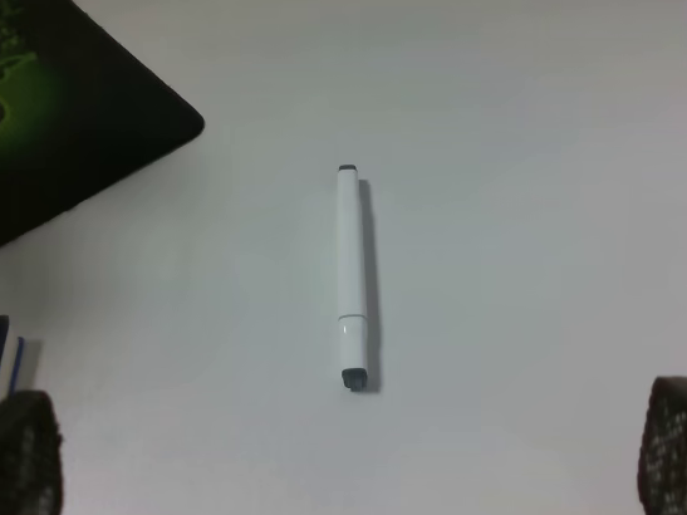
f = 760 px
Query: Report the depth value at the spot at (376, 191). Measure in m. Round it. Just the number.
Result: 0.50
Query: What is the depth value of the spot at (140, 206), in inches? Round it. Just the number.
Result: 20
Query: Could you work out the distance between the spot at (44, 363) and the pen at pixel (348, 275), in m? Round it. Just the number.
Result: 0.18
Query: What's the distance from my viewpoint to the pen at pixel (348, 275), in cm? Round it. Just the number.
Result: 44
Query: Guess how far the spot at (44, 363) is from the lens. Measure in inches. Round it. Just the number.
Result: 17
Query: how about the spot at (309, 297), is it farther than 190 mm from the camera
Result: yes
